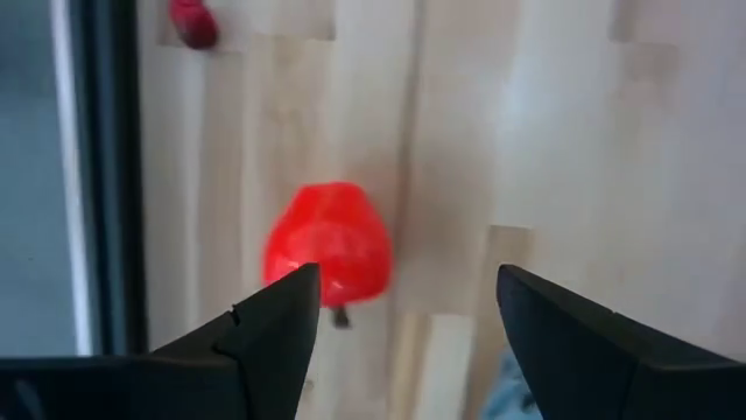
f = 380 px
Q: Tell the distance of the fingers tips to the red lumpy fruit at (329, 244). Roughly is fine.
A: approx. 2 in
